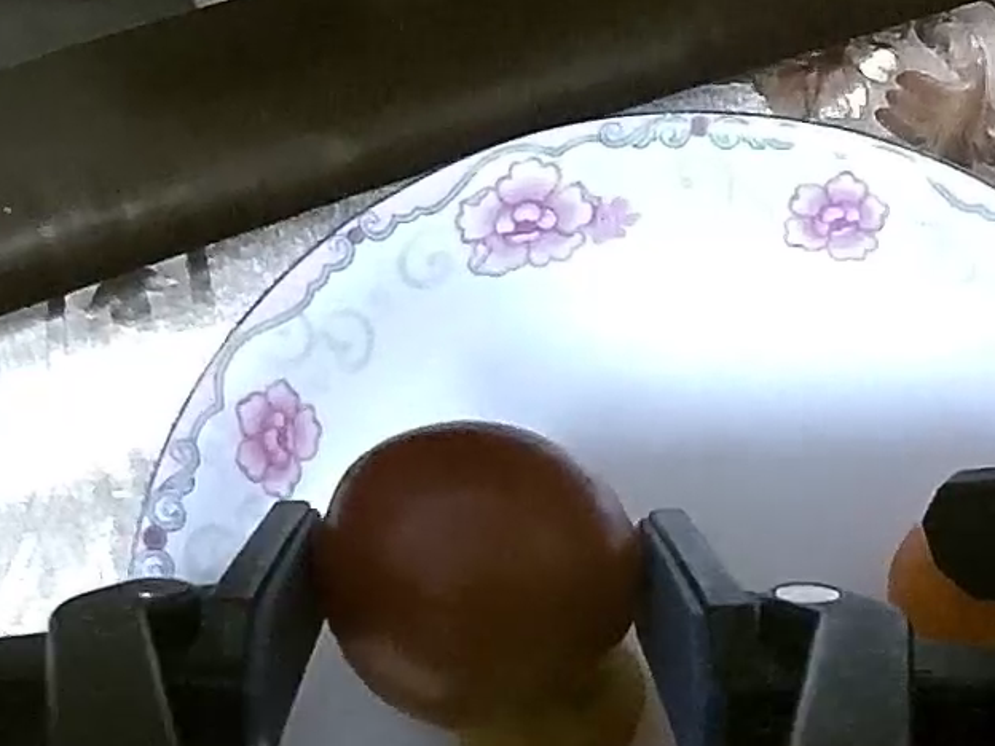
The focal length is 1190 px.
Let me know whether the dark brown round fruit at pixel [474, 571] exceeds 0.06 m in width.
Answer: Nope
